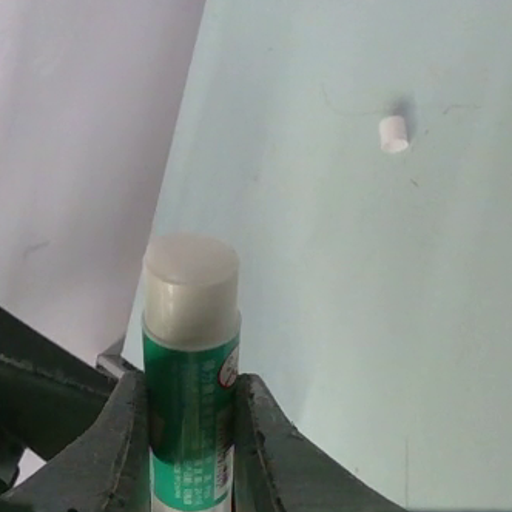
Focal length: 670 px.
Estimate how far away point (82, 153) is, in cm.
77.2
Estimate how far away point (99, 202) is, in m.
0.800
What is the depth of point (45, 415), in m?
0.184
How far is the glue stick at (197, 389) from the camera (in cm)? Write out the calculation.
True span: about 1.6 cm
Edge pixels: (148, 389), (232, 389)
Span in pixels = 232 - 148 = 84 px
Distance from the camera = focal length * true span / span in pixels = 670 * 1.6 / 84 = 12.8 cm
